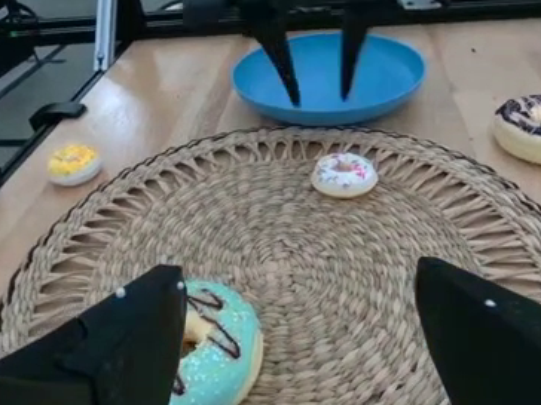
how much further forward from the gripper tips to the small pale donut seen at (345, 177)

Roughly 0.239 m ahead of the tips.

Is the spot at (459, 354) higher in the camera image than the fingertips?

No.

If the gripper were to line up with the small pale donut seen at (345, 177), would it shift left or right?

It's right for the small pale donut seen at (345, 177).

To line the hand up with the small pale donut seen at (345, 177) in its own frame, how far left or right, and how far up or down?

The in-plane displacement from the gripper axis to the small pale donut seen at (345, 177) amounts to 0.051 m right and 0.053 m down.

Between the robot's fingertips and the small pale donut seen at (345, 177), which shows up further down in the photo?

In the photo, the robot's fingertips appear further down.

